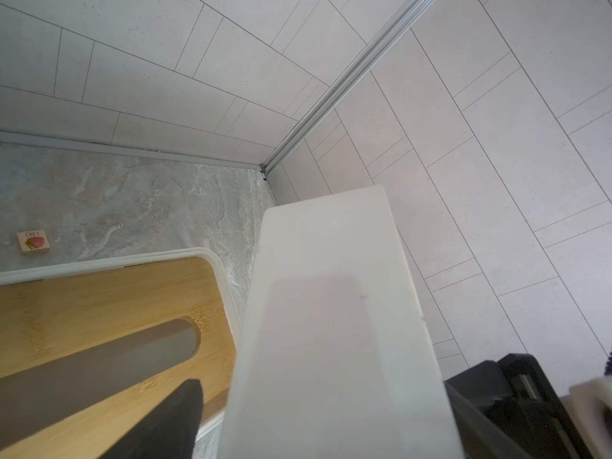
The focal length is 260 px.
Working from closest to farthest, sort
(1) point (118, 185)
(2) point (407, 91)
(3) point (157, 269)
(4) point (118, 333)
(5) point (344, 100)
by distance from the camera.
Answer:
(4) point (118, 333)
(3) point (157, 269)
(1) point (118, 185)
(2) point (407, 91)
(5) point (344, 100)

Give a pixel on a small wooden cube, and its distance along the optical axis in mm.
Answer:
[31, 241], 392 mm

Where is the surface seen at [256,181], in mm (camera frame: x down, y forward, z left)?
(-138, 828, 157)

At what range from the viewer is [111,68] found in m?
0.457

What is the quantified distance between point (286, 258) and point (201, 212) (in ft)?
1.895

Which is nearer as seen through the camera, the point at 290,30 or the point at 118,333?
the point at 118,333

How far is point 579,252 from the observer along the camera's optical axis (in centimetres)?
49.0

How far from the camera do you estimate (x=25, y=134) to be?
477 millimetres

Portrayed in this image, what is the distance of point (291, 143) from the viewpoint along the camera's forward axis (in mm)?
852

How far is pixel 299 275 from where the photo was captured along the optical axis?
10.4 centimetres

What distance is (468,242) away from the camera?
59.9 cm

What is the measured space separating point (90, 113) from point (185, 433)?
61.9 cm

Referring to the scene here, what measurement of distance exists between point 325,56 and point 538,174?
20.93 inches

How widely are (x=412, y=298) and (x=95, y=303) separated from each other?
185mm

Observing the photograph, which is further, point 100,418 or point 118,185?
point 118,185

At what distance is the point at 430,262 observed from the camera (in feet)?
2.144

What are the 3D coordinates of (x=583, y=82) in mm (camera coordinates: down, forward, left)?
(-258, 474, -520)

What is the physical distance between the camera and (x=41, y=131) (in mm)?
488
